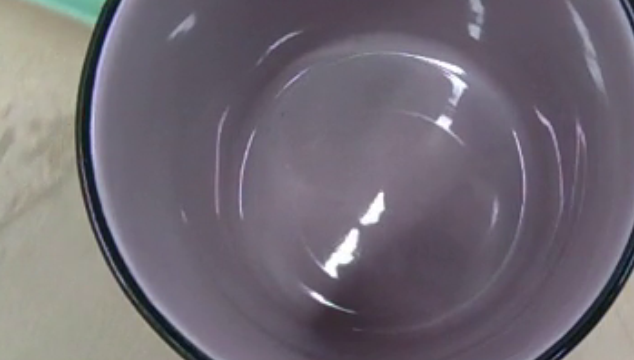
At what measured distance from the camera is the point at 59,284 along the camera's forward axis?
0.809 ft

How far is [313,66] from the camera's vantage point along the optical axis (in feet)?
0.50

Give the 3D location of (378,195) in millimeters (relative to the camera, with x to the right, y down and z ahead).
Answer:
(12, 3, 149)

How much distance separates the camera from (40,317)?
0.796 ft

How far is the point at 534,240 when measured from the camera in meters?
0.14

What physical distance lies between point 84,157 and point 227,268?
3.1 cm

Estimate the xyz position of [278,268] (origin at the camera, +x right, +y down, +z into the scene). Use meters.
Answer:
(-0.007, 0.017, 0.148)

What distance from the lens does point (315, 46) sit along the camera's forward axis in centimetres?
15.0

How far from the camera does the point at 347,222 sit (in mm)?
149

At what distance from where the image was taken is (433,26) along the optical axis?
0.14 m

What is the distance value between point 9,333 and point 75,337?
0.02 m

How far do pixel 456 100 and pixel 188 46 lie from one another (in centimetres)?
4.9

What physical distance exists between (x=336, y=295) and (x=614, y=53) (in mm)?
66

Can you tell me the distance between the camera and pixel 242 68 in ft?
0.48

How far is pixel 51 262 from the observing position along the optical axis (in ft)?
0.82

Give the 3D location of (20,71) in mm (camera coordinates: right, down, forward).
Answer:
(-92, -33, 272)

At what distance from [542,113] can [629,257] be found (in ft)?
0.12
